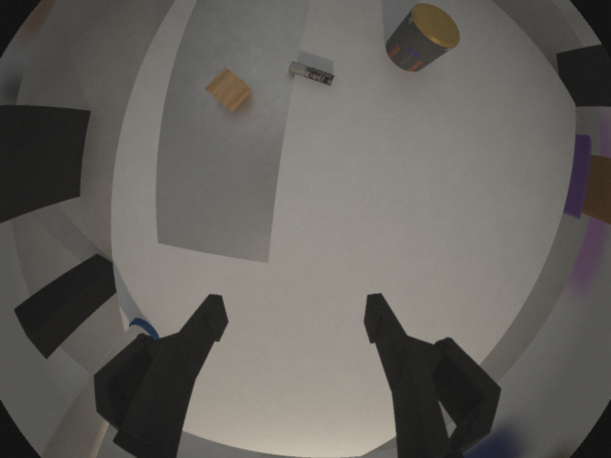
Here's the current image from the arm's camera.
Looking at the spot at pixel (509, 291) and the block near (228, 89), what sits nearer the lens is the block near (228, 89).
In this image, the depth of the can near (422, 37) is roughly 0.16 meters.
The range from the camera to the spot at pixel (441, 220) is 0.33 meters.
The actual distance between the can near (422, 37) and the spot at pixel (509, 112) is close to 0.31 meters.
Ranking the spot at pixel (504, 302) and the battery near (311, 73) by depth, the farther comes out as the spot at pixel (504, 302).
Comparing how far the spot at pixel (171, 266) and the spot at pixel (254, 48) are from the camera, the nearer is the spot at pixel (254, 48).
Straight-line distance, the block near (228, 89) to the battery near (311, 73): 0.12 meters.
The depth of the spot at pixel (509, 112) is 0.27 meters.
